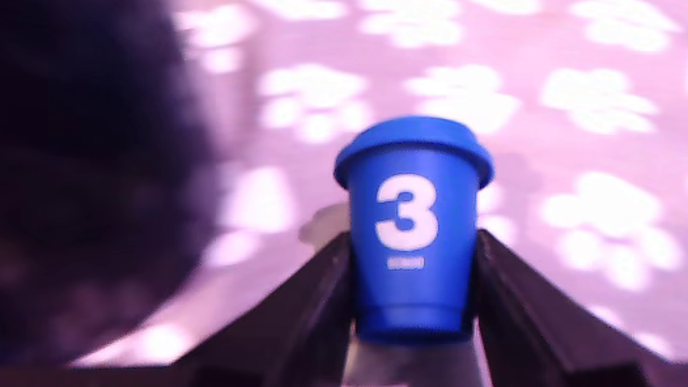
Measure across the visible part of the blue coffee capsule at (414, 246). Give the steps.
Actual size: about 4.3 cm
Edge pixels: (414, 117), (414, 343)
Size in pixels = 343 - 117 = 226 px
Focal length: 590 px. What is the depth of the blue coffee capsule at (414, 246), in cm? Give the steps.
Distance from the camera = focal length * actual size / size in pixels = 590 * 4.3 / 226 = 11.2 cm
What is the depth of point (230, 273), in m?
0.14
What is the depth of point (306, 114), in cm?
17.7
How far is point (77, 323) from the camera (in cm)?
11.9
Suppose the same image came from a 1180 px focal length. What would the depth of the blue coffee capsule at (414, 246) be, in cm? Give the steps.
Distance from the camera = focal length * actual size / size in pixels = 1180 * 4.3 / 226 = 22.5 cm
